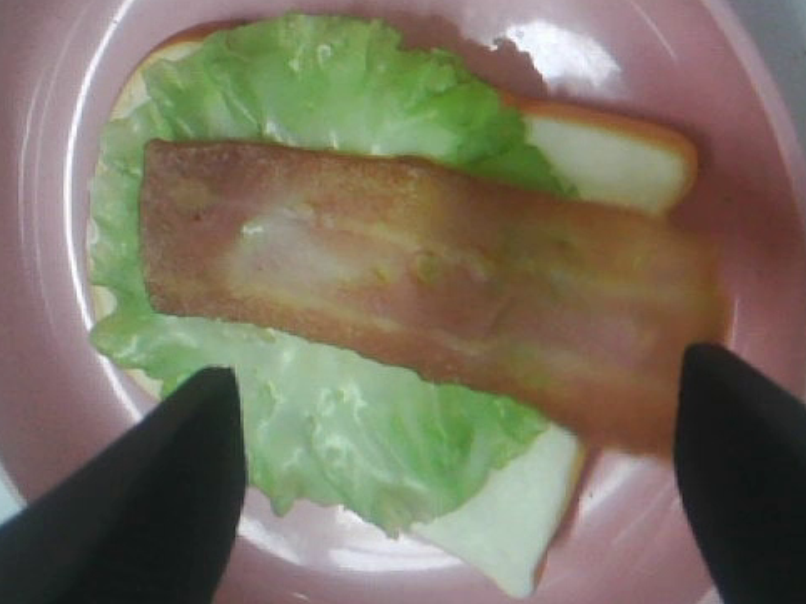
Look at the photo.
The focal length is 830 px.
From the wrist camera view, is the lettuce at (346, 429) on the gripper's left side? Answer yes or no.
yes
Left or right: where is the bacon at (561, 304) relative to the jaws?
Right, I think.
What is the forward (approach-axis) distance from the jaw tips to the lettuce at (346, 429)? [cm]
About 5.2 centimetres.
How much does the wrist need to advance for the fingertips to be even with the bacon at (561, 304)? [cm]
Approximately 4.2 centimetres.
